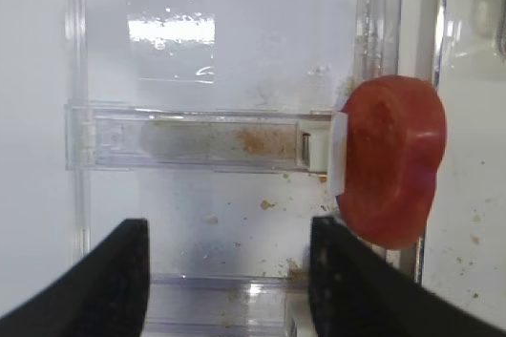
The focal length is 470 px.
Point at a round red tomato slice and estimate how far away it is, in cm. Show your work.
Location: (395, 141)
Endpoints: (387, 247), (396, 76)
Size in the image = sqrt((396 - 387)**2 + (247 - 76)**2) = 171 px
True size ~ 8.0 cm
Distance = focal length * true size / size in the image = 470 * 8.0 / 171 = 22.0 cm
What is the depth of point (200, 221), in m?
0.282
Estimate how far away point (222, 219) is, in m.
0.282
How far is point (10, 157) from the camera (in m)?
0.282
